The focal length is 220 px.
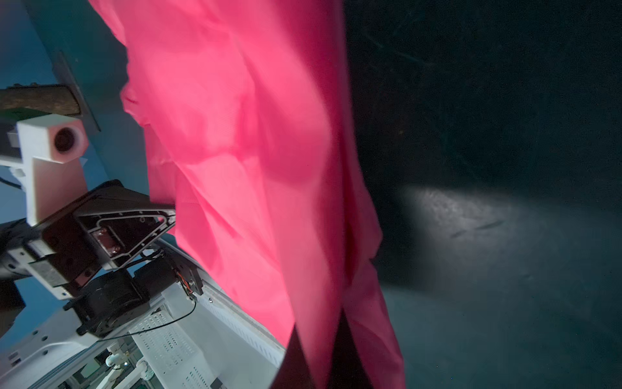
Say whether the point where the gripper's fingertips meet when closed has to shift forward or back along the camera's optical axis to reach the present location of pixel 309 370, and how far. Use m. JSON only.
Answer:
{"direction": "back", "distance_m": 0.037}

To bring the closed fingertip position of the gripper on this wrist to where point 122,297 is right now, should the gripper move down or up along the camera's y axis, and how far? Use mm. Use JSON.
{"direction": "down", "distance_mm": 130}

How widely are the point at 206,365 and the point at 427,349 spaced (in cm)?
79.6

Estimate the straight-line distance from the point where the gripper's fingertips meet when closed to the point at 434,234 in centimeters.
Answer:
8.2

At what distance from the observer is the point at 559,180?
0.292 ft

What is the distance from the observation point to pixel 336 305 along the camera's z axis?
0.07 meters

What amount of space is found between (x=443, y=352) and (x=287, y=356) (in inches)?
5.75

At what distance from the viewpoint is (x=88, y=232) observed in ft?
0.64

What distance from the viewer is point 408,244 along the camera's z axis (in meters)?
0.14

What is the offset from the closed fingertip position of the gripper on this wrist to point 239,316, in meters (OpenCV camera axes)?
(-0.113, 0.142, 0.258)

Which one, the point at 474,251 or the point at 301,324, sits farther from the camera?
the point at 474,251

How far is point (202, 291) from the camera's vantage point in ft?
1.38

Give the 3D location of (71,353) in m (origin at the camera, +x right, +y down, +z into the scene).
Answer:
(-0.390, 0.253, 0.358)

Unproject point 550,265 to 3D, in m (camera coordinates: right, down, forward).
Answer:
(0.111, 0.034, 0.100)

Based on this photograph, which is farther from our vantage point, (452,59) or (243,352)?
(243,352)

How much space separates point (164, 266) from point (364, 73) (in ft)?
1.65

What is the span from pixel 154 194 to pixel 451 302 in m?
0.25

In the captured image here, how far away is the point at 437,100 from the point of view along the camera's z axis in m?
0.10

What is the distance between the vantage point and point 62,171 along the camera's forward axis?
19.0 centimetres

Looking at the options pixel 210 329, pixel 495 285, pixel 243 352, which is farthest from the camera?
pixel 210 329

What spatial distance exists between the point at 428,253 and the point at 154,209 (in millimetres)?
229

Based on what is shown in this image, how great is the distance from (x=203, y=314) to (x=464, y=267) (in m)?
0.54

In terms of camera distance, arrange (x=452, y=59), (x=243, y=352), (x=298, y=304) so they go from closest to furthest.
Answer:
1. (x=298, y=304)
2. (x=452, y=59)
3. (x=243, y=352)

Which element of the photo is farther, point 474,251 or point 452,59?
point 474,251

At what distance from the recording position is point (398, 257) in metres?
0.14

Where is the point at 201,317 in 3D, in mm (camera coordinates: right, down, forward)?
(-254, 281, 510)

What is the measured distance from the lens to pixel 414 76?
4.04 inches
